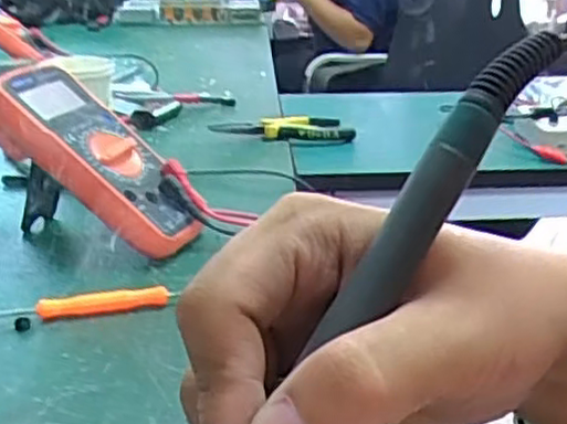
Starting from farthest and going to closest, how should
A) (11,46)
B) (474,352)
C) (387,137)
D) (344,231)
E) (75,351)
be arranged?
(11,46), (387,137), (75,351), (344,231), (474,352)

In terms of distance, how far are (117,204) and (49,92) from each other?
9.7 cm

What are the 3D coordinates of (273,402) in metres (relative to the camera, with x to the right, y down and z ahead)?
(-0.002, 0.044, 0.179)

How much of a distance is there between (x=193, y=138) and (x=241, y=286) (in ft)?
2.18

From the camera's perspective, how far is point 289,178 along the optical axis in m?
0.71

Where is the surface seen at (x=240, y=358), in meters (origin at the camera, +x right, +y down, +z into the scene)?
(-0.010, 0.035, 0.184)

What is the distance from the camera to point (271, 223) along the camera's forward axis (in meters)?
0.20

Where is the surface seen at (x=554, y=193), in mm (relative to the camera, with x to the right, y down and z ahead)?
(279, -19, 801)

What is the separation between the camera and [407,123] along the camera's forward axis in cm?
92.5

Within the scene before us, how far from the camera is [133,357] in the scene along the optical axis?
1.448 feet

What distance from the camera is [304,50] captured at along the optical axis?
7.041 feet

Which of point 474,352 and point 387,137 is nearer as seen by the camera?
point 474,352

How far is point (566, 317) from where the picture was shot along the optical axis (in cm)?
21.5

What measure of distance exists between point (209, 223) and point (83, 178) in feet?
0.31

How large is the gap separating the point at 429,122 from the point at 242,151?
263 millimetres

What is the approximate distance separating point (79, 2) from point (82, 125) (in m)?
1.29

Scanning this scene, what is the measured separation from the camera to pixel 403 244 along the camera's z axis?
0.20 metres

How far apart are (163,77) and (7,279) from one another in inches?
30.49

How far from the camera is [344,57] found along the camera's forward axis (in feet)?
7.00

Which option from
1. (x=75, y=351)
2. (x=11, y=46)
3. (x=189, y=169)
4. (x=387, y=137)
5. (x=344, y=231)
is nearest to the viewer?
(x=344, y=231)

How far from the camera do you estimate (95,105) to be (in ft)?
1.92

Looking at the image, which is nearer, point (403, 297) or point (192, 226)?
point (403, 297)

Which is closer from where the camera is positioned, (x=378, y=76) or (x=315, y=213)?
(x=315, y=213)
